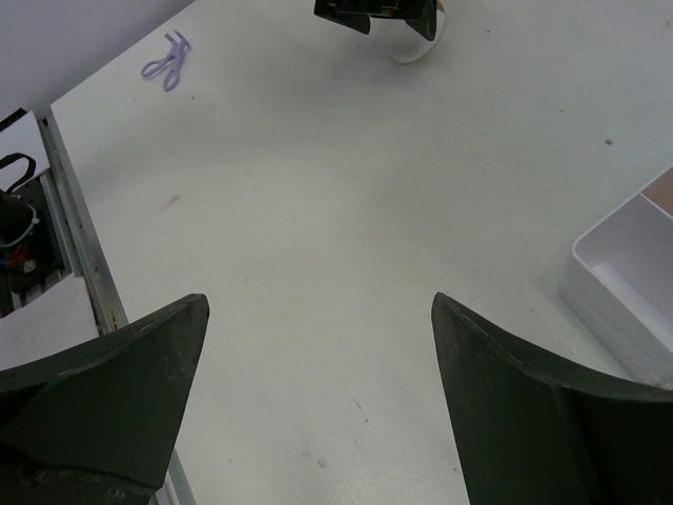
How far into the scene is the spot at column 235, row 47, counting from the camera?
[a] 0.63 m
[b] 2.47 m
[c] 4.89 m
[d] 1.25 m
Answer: [a]
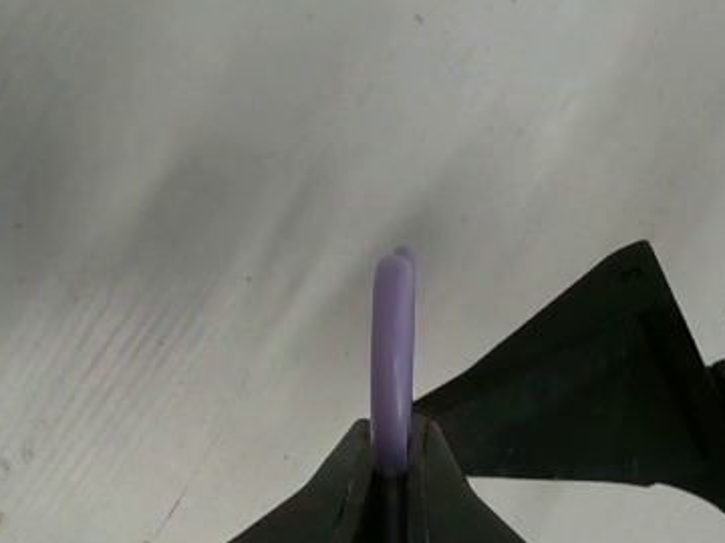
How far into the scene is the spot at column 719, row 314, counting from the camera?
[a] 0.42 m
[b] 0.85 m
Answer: [a]
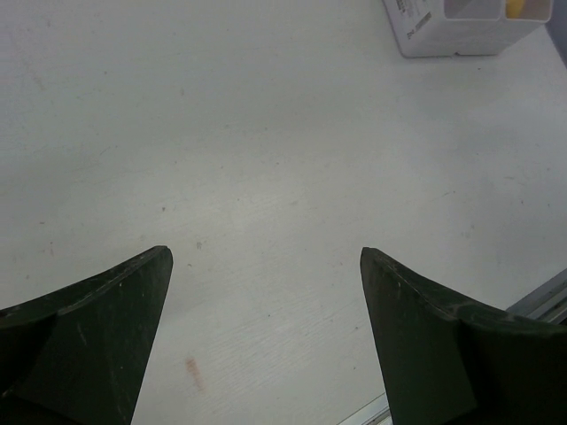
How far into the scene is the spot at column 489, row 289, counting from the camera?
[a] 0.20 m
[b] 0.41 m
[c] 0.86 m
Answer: [b]
